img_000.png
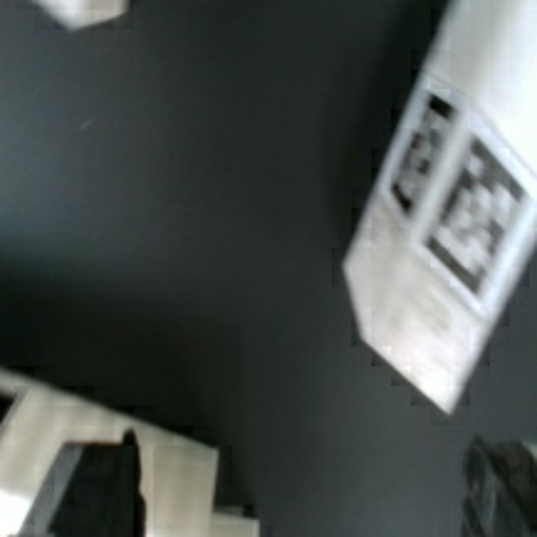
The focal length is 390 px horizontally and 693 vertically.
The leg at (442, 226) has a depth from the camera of ten centimetres.
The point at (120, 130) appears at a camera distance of thirteen centimetres.
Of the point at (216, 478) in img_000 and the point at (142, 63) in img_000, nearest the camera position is the point at (142, 63) in img_000.
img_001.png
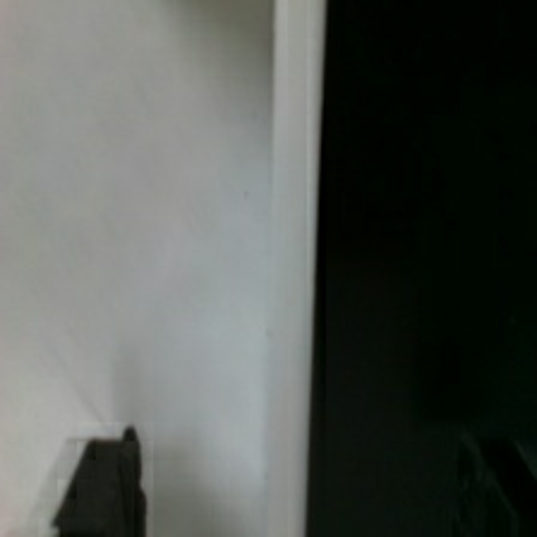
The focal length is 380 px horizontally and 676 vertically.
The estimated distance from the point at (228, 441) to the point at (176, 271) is three centimetres.
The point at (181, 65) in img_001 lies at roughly nine centimetres from the camera.
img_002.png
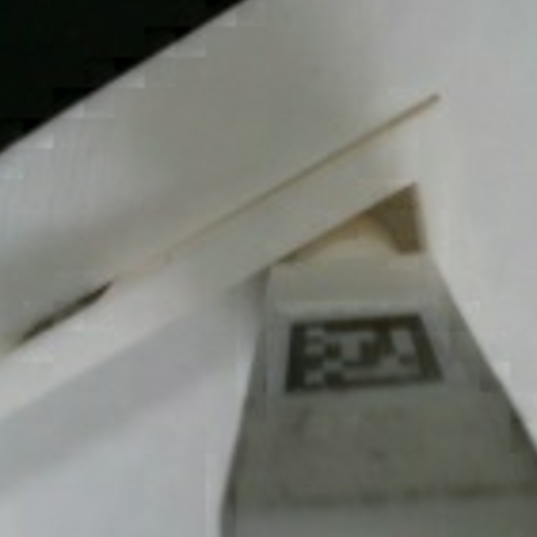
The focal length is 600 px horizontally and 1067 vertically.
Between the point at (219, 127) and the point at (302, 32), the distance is two centimetres.
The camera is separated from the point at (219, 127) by twelve centimetres.
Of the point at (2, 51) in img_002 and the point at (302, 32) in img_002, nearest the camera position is the point at (302, 32) in img_002.
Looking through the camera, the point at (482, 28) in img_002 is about ten centimetres away.
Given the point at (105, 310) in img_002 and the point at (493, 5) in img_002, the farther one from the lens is the point at (105, 310) in img_002.
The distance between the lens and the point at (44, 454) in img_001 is eleven centimetres.
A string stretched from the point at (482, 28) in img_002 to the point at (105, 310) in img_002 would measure eight centimetres.
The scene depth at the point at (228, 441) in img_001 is eleven centimetres.
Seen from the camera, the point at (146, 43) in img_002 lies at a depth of fourteen centimetres.
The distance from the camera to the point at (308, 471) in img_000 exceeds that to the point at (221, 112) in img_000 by three centimetres.
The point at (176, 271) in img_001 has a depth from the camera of ten centimetres.
